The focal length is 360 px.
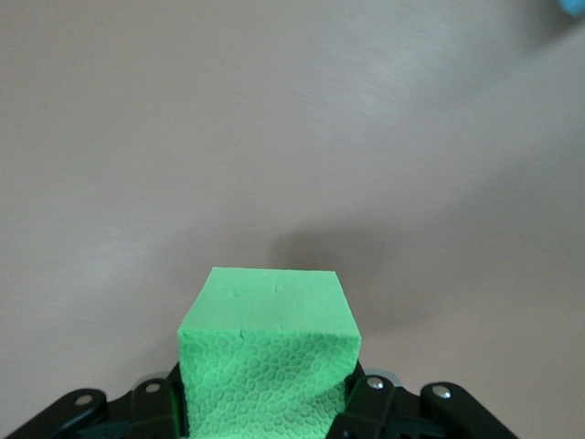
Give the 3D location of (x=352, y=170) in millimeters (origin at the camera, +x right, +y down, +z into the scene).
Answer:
(33, -29, 202)

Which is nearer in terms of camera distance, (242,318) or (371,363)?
(242,318)

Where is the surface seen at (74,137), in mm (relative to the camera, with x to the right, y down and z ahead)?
(-130, -49, 207)

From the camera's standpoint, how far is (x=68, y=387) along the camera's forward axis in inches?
8.97

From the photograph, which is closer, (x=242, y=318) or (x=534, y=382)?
(x=242, y=318)

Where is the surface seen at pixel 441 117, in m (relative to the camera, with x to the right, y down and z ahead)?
(0.082, -0.058, 0.196)

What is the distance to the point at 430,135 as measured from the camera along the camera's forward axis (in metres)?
0.197

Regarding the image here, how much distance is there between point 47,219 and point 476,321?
0.874 ft

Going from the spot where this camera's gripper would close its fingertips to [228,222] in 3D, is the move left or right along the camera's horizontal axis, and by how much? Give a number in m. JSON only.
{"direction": "left", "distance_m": 0.028}

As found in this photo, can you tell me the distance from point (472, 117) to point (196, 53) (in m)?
0.158

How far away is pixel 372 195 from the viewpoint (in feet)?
0.667

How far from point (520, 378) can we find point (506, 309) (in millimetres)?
45

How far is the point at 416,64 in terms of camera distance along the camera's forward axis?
193 mm

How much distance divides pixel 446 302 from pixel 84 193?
0.226 m

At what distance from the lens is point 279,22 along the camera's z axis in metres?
0.194

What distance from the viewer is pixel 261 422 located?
12.3 cm

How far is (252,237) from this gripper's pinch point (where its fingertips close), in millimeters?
69

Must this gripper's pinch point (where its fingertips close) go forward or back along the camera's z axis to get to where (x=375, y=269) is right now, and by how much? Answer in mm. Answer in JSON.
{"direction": "forward", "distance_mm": 45}

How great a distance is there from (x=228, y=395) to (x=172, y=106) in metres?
0.157

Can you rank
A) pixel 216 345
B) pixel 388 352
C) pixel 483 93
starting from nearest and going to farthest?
pixel 216 345 < pixel 483 93 < pixel 388 352

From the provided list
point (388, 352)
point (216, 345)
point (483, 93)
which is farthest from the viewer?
point (388, 352)

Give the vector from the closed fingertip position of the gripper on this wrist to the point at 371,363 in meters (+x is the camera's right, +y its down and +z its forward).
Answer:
(0.058, 0.028, 0.052)

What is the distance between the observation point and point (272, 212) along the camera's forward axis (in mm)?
207

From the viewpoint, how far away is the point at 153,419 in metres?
0.093

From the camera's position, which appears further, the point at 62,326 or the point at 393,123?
the point at 62,326

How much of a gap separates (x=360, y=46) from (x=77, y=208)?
0.191 meters

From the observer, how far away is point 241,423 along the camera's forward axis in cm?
12.3
